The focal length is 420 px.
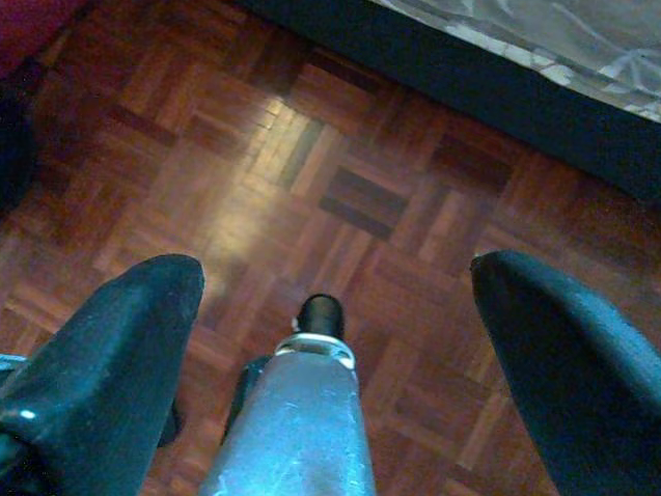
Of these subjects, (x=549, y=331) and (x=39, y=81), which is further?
(x=39, y=81)

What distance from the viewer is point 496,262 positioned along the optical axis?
93 mm

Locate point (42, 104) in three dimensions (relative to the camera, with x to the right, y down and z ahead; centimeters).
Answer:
(-46.1, -23.0, 64.9)

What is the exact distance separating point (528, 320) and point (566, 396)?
15mm

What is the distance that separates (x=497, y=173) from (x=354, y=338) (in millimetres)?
335

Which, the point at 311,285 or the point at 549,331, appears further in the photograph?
the point at 311,285

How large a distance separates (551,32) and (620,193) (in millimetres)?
359

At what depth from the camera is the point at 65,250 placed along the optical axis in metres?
0.647

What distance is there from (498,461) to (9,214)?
858 millimetres

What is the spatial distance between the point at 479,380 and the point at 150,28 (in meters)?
0.744

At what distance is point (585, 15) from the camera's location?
342 mm

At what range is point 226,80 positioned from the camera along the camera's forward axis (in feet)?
2.095

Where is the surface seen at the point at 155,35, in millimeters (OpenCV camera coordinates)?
(-276, -334, 639)

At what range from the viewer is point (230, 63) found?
0.638 metres

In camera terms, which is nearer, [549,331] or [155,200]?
[549,331]

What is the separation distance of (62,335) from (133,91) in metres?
0.696

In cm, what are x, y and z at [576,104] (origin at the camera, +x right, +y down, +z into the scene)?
(29.4, -17.2, 48.8)

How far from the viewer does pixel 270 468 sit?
14.7 cm

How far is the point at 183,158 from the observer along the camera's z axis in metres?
0.637

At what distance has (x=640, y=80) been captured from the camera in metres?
0.385

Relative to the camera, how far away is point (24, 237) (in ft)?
2.147
